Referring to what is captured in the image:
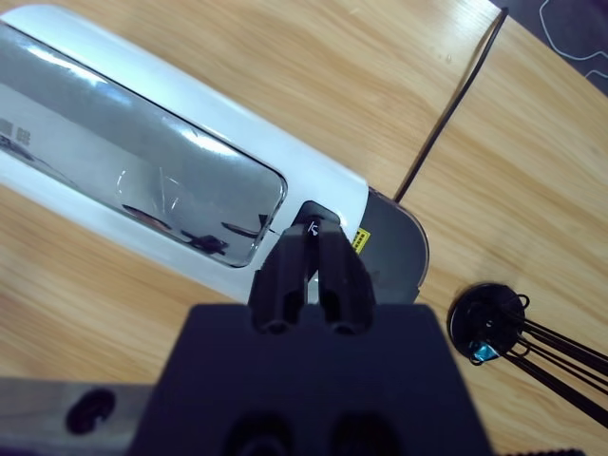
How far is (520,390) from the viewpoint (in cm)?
41.3

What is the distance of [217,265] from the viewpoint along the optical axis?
0.14 meters

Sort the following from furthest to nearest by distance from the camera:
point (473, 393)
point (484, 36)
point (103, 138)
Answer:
point (473, 393) → point (484, 36) → point (103, 138)

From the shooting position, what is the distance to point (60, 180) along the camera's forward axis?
4.85 inches

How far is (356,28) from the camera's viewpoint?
32.9 cm

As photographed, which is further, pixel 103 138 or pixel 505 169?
pixel 505 169

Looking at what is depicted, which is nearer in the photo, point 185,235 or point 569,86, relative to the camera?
point 185,235

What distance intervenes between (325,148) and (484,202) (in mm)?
222

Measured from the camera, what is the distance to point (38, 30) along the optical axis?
11.7 cm

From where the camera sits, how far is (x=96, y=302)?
33.7 centimetres

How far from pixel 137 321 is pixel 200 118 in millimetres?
312

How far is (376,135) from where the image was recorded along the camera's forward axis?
1.138 ft

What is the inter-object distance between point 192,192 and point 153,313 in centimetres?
28.4

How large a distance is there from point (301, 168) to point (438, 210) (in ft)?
0.94

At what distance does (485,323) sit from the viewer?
379 mm

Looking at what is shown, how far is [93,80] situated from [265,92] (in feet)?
0.78

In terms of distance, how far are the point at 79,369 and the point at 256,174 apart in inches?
15.38

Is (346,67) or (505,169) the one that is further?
(505,169)

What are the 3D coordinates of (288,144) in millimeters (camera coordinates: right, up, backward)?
(-12, 48, -140)

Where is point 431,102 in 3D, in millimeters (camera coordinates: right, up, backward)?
(149, 171, -348)

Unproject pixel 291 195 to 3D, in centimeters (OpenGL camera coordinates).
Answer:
(-0.9, 2.1, -13.0)

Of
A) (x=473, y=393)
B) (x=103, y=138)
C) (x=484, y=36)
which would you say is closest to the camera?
(x=103, y=138)

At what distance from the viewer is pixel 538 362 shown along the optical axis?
409 mm
